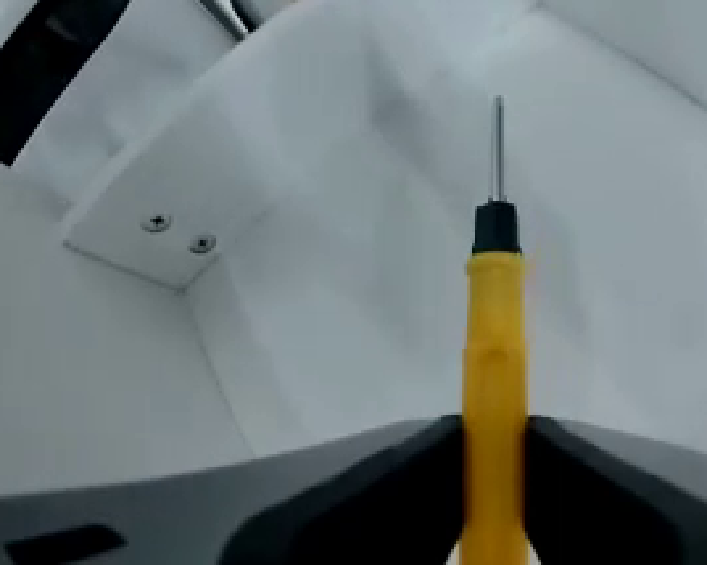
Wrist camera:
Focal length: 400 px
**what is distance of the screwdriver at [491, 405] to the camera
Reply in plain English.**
The depth is 10.5 centimetres.

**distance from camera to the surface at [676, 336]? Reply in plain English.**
It's about 12.5 centimetres away.

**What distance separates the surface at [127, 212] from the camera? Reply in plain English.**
It's roughly 19.5 centimetres from the lens.

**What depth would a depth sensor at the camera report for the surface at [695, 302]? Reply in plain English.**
Somewhere near 12.3 centimetres.

